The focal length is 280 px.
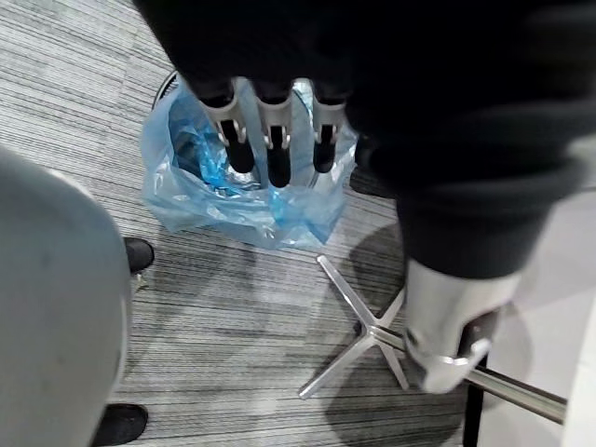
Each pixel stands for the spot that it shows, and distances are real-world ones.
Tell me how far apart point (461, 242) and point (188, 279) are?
1.857 feet

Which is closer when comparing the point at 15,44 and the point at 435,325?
the point at 435,325

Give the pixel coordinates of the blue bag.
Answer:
(233, 200)

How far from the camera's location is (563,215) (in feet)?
2.468

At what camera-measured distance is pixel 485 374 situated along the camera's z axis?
0.431m

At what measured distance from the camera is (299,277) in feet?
2.150

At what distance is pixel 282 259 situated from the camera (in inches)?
25.06

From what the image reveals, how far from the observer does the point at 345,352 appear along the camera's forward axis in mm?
671

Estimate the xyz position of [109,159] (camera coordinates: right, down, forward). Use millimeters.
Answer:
(-343, -124, 490)

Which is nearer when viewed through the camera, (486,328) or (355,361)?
(486,328)

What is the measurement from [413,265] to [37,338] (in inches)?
5.94

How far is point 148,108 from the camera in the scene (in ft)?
1.702

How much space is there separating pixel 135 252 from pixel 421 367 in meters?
0.534

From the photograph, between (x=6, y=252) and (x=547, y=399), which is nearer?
(x=6, y=252)

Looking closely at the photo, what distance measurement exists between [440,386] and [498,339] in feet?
2.823

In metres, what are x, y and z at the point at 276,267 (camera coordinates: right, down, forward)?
(-0.067, 0.082, 0.630)

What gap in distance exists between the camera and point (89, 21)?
48.3 centimetres

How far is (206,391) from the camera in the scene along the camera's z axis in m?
0.562
